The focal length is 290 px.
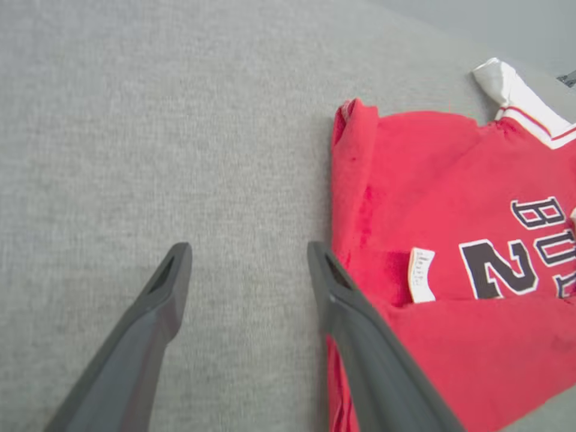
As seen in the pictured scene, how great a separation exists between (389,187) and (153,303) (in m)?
0.166

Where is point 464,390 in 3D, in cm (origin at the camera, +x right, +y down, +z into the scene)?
(10.3, 10.2, 17.3)

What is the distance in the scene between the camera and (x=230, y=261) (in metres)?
0.148

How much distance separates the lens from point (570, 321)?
22.5cm

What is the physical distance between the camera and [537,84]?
0.446 metres

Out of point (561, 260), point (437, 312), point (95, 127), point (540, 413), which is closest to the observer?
point (95, 127)

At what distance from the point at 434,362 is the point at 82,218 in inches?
7.95

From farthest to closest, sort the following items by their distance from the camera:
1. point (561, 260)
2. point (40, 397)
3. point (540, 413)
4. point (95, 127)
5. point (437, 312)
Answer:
point (561, 260) > point (540, 413) > point (437, 312) > point (95, 127) > point (40, 397)

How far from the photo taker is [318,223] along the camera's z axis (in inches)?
7.02

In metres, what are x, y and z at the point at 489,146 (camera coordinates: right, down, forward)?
(0.172, -0.059, 0.266)

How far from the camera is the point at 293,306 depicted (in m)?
0.153

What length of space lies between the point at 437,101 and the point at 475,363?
224 millimetres

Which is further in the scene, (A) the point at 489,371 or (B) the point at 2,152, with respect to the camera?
(A) the point at 489,371

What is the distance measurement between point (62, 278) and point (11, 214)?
0.038 metres

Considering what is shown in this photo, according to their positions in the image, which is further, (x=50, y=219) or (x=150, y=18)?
(x=150, y=18)

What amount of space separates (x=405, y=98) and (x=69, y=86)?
0.251 m

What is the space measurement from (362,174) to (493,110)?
24.9 cm

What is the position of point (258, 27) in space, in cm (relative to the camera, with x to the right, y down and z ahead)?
(-2.3, -14.7, 23.2)

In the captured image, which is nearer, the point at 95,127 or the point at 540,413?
the point at 95,127

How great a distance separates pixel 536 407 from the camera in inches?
7.72

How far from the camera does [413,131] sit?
0.216 metres

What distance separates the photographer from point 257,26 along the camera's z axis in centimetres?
23.3

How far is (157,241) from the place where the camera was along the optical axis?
0.136 metres
